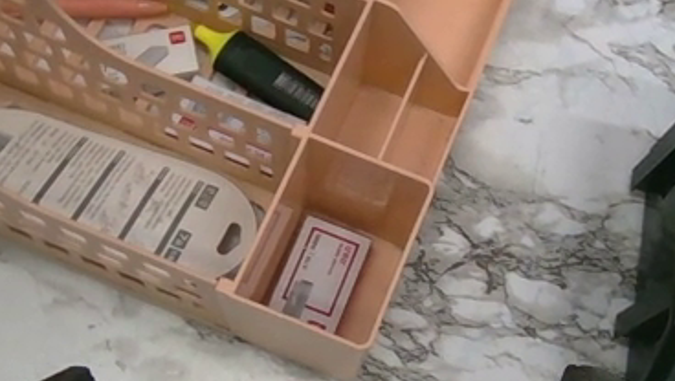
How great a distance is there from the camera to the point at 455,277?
0.435m

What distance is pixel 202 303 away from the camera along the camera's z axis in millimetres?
378

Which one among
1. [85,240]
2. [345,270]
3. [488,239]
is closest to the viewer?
[85,240]

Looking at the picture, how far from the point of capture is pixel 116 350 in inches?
16.17

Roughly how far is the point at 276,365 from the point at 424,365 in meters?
0.079

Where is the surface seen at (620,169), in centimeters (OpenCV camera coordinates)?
(16.7, -1.2, 46.5)

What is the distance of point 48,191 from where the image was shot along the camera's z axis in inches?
16.28

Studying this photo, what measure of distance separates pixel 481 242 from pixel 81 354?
0.732 feet

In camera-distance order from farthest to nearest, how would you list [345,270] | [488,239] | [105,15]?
[105,15] → [488,239] → [345,270]

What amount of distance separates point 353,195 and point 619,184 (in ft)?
0.554

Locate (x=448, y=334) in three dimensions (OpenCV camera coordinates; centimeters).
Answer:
(6.0, 7.8, 42.2)

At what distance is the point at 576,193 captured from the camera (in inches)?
18.04

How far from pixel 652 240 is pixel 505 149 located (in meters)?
0.100

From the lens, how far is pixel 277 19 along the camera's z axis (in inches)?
17.43

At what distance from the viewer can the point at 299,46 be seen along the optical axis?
1.491ft

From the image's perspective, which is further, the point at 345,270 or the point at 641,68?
the point at 641,68

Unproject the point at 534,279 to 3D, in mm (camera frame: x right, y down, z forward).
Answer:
(110, 50, 436)

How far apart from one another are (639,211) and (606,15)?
5.20 inches

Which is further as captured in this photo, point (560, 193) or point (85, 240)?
point (560, 193)

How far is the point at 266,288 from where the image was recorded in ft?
1.353

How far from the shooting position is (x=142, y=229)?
0.410m

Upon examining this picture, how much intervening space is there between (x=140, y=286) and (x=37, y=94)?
0.428 ft

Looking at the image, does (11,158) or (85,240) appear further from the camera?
(11,158)
